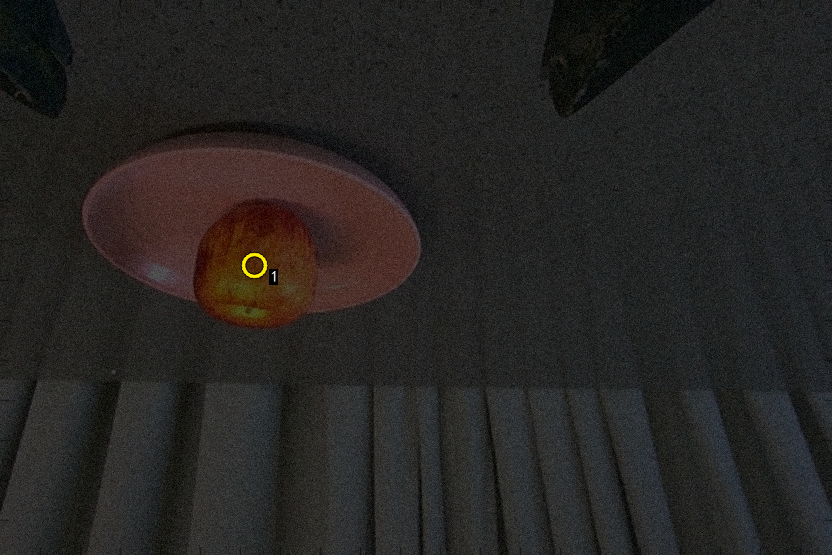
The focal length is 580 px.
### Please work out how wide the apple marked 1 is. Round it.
0.07 m

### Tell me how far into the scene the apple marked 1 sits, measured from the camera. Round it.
0.30 m

